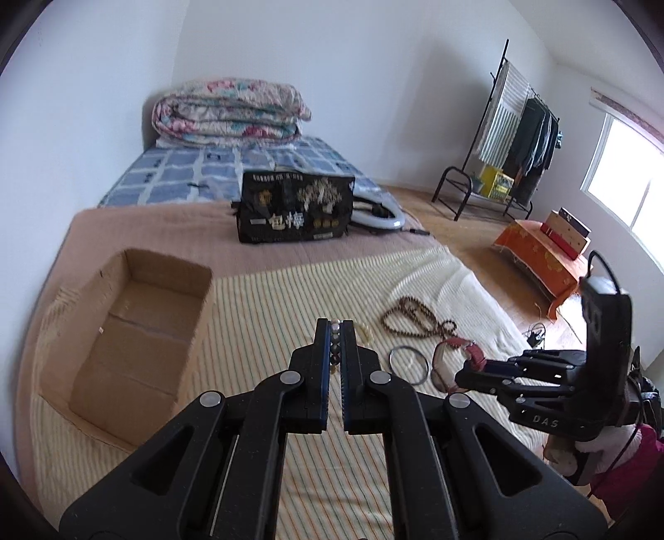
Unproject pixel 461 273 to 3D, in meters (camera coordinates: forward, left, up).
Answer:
(0.604, -0.335, -0.028)

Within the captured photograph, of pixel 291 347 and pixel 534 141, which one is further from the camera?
pixel 534 141

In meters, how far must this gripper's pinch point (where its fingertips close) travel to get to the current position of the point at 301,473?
0.212

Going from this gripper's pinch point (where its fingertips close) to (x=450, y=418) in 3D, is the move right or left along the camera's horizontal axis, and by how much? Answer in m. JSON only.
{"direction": "right", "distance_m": 0.035}

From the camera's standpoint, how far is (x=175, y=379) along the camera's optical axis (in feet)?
0.796

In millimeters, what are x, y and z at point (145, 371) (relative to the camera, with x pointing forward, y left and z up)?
(232, 231, -135)

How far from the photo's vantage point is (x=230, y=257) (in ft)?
1.478

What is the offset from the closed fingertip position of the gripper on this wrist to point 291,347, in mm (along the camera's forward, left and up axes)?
(206, 55, -82)

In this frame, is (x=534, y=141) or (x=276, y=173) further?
(x=534, y=141)

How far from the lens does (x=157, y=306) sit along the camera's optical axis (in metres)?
0.308

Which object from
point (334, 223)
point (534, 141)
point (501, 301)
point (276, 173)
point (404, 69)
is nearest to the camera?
point (276, 173)

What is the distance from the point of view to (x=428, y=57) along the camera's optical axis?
55.63 inches

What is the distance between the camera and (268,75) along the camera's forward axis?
1.232 m

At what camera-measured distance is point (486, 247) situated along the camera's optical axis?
1692 millimetres

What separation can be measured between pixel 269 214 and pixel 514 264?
1.850 m

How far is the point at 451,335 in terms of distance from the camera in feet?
1.390

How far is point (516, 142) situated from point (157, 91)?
2.741 m

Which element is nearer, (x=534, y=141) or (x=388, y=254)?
(x=388, y=254)

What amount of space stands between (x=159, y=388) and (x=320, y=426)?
0.275 m

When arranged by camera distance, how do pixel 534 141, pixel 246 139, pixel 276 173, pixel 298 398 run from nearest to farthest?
pixel 298 398
pixel 276 173
pixel 246 139
pixel 534 141

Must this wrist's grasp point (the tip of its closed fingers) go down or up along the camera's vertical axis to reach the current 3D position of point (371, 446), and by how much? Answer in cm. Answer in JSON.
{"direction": "down", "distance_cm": 18.7}

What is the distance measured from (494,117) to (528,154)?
1.783 feet

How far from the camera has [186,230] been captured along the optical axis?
47.7 centimetres

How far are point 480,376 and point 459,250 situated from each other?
1.500m

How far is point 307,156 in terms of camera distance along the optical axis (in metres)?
1.147

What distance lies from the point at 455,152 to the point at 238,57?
6.732 feet

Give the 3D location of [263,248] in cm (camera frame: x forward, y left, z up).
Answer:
(49.9, 13.7, 2.8)
